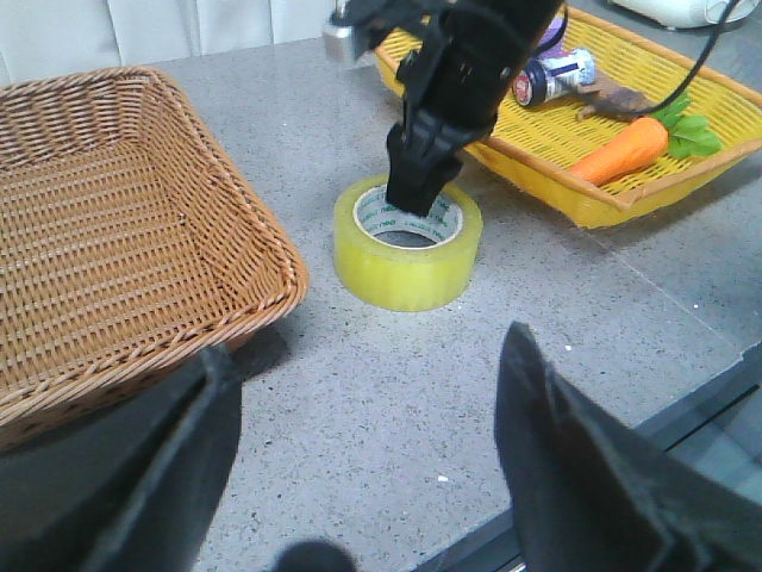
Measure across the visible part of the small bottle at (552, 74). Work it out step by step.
Real size ≈ 4.3 cm
Edge pixels: (547, 58), (561, 96)
Size in the image = √((561 − 547)² + (96 − 58)²) = 40 px
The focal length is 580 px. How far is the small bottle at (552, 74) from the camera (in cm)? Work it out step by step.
Depth = focal length × real size ÷ size in the image = 580 × 4.3 ÷ 40 = 62.4 cm
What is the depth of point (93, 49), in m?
0.658
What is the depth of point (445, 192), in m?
0.455
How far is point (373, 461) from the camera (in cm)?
33.6
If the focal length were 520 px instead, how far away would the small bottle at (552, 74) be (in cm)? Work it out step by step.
Depth = focal length × real size ÷ size in the image = 520 × 4.3 ÷ 40 = 55.9 cm
